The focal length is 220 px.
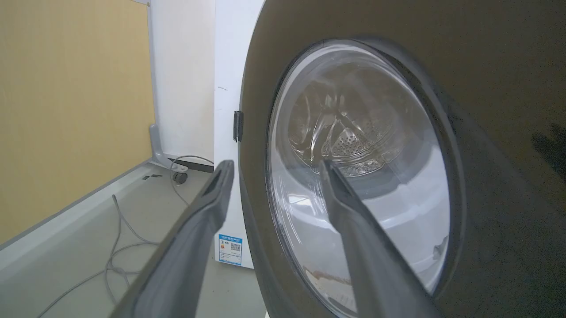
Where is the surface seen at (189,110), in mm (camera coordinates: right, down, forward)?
(-445, -215, 1047)

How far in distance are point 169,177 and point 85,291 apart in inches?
23.66

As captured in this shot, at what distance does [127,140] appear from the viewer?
3.023 ft

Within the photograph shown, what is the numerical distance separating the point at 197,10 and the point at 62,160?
0.742 meters

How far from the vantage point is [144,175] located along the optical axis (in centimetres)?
108.3

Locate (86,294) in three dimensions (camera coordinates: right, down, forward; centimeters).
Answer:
(-51.9, 37.2, 54.4)

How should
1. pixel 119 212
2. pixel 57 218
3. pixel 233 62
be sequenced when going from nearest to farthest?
1. pixel 233 62
2. pixel 57 218
3. pixel 119 212

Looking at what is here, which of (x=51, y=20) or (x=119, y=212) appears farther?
(x=119, y=212)

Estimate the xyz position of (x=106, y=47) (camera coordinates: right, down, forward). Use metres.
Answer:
(-0.627, -0.390, 0.747)

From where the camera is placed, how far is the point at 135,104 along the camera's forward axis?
0.925 meters

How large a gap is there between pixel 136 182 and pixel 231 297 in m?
0.767

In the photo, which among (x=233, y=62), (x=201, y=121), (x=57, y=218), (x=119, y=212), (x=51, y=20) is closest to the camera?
(x=233, y=62)

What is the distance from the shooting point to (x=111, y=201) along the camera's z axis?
88.9 cm

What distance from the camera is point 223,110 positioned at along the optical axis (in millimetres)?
453

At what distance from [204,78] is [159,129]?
14.62 inches

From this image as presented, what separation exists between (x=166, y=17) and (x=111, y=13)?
0.707 feet

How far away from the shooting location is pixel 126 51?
2.727ft

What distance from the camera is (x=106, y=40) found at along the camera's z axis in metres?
0.742

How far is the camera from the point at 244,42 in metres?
0.400

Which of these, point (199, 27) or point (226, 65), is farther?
point (199, 27)

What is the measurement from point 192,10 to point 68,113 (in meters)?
0.596

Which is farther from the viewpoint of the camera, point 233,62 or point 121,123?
point 121,123

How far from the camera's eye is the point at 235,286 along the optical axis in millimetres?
614
